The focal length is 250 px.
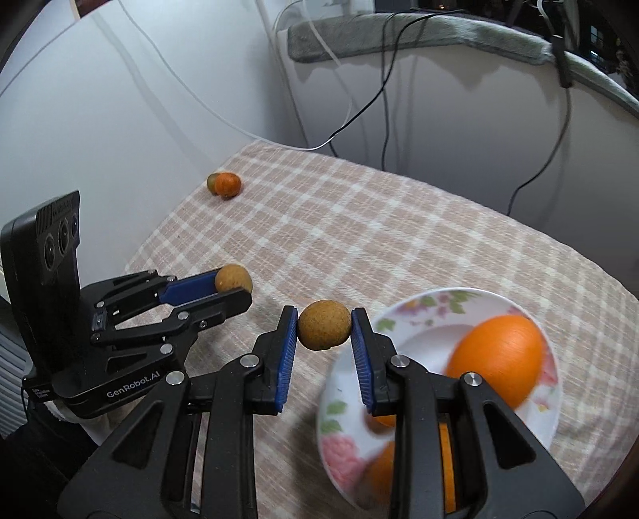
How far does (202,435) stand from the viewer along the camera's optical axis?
0.15m

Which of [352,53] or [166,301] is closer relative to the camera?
[166,301]

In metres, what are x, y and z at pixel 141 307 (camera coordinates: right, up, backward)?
(-0.133, -0.040, -0.143)

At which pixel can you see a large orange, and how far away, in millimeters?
[495, 359], 99 millimeters

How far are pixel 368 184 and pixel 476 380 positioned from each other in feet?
0.83

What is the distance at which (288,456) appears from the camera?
0.454ft

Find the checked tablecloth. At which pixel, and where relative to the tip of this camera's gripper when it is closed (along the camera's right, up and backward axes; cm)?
[360, 240], offset (3.7, 4.9, -11.4)

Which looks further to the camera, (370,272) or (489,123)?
(489,123)

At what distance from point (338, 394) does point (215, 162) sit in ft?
1.35

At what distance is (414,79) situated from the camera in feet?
0.93

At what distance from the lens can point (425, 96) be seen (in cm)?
29.8

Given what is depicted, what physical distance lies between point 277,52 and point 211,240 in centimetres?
38.9

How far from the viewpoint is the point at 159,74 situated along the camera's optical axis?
0.762ft

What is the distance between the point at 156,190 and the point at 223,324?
262mm

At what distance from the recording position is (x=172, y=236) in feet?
1.05

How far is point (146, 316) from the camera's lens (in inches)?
9.56

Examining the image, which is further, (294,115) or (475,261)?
(294,115)

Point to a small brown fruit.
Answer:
(324, 325)

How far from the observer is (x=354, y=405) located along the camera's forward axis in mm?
141

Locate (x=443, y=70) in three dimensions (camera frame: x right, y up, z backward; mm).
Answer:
(171, 256, -242)
